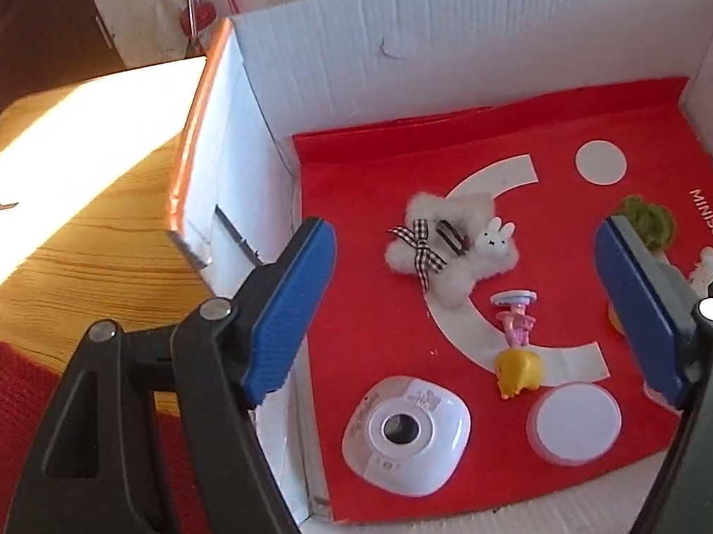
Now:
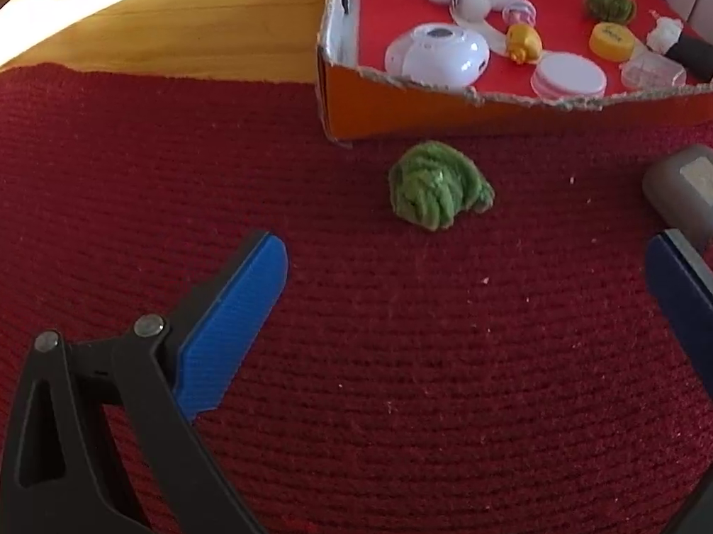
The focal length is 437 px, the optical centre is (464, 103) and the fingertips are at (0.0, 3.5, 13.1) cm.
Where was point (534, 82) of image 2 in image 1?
[531, 433]
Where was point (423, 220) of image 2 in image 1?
out of view
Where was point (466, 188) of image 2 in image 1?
out of view
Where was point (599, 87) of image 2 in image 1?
[612, 436]
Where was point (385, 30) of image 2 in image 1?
[340, 351]
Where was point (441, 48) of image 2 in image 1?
[405, 468]
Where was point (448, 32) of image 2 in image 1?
[413, 426]
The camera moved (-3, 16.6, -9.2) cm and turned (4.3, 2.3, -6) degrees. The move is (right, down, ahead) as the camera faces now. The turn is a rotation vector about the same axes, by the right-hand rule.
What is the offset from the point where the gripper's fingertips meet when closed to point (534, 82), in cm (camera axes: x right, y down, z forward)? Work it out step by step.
In image 1: (531, 433)
Lens distortion: too large to triangulate
Estimated depth ≈ 23.1 cm
Right of the camera = (x − centre x) × depth / focal length = (534 − 464) × 23.1 / 437 = 3.7 cm
Down from the camera = (y − centre y) × depth / focal length = (82 − 103) × 23.1 / 437 = -1.1 cm
From the fingertips = (right, down, depth) − fingertips = (3.7, -1.1, 23.1) − (0.0, 3.5, 13.1) = (3.7, -4.6, 10.0) cm
Between the fingers? no
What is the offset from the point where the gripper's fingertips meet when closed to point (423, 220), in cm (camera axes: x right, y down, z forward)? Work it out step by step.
In image 1: out of view, so can't triangulate
Estimated depth ≈ 16.1 cm
Right of the camera = (x − centre x) × depth / focal length = (423 − 464) × 16.1 / 437 = -1.5 cm
Down from the camera = (y − centre y) × depth / focal length = (220 − 103) × 16.1 / 437 = 4.3 cm
From the fingertips = (right, down, depth) − fingertips = (-1.5, 4.3, 16.1) − (0.0, 3.5, 13.1) = (-1.5, 0.8, 3.0) cm
Between the fingers? no
